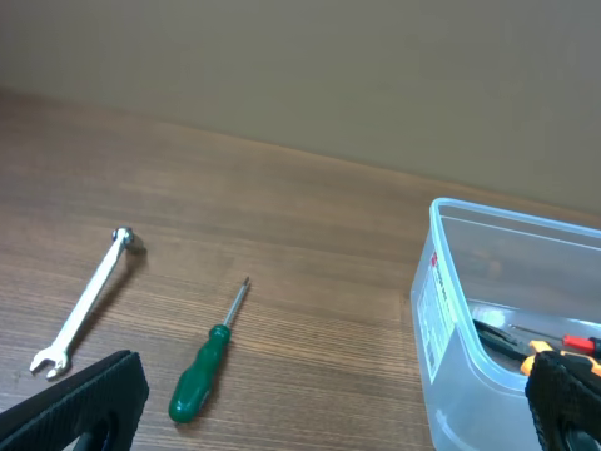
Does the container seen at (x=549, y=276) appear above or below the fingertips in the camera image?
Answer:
Above.
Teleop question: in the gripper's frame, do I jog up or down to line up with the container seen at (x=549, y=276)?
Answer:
Down.
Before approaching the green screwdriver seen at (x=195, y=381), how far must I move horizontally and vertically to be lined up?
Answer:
89 millimetres left, 124 millimetres down.
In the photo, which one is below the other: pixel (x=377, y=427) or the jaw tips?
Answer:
Pixel (x=377, y=427).
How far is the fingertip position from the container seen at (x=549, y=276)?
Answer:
339 millimetres.
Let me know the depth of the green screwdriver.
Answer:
250 millimetres.
